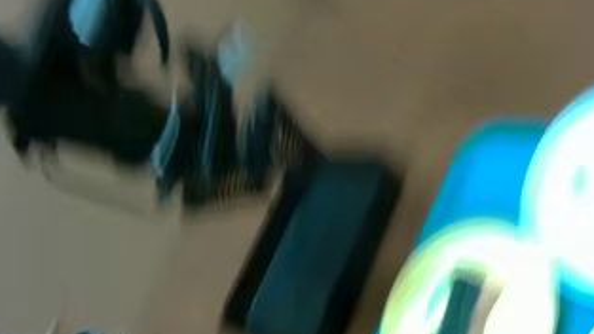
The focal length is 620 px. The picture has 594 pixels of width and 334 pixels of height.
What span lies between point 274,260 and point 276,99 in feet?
1.410

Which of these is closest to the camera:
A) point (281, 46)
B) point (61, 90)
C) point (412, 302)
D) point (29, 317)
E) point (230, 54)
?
point (61, 90)

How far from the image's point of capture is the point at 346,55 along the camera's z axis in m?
0.985

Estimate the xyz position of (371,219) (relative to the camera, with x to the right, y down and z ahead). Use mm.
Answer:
(91, 62, 740)

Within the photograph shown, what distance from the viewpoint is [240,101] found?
46.2cm

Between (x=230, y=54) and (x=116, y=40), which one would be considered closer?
(x=116, y=40)

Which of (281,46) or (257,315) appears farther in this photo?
(281,46)

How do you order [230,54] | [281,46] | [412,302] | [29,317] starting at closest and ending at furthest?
[230,54] < [412,302] < [29,317] < [281,46]

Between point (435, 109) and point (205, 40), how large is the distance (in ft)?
1.535

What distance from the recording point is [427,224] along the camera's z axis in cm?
67.0

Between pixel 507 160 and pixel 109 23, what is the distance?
41.6 centimetres

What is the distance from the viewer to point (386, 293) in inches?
26.38

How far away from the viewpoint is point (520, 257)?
553 millimetres

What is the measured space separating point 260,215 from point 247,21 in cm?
37.3

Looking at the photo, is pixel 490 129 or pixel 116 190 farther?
pixel 116 190

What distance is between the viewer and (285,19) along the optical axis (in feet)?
3.733

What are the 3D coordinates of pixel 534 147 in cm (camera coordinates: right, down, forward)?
(24.4, -2.0, 61.2)

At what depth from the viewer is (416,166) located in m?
0.739

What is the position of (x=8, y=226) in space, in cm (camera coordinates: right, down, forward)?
(-40.8, 8.4, 92.4)

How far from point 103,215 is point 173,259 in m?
0.136

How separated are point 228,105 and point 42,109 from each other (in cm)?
12.1

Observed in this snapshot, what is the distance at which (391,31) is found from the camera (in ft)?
3.055

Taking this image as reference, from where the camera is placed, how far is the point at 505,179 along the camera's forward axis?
62.3 centimetres
